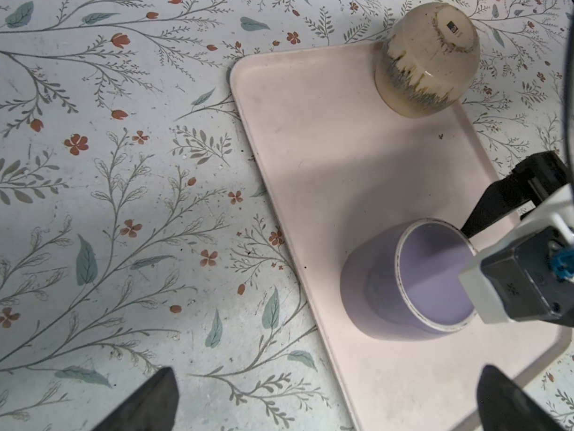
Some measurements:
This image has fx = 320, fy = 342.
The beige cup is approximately 9.4 cm in width.
